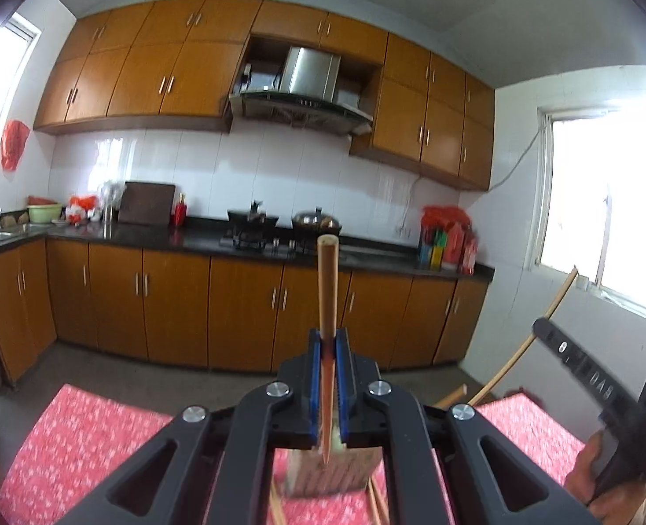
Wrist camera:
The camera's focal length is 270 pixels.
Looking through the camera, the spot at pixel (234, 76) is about 1.24 m away.
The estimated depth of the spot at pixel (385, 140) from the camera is 1.56 m.
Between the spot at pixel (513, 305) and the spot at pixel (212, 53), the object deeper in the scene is the spot at pixel (513, 305).
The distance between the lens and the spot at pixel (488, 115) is 1.71 m.
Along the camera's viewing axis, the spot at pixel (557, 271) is 1.24 m out.
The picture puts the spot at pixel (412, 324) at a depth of 1.67 m.
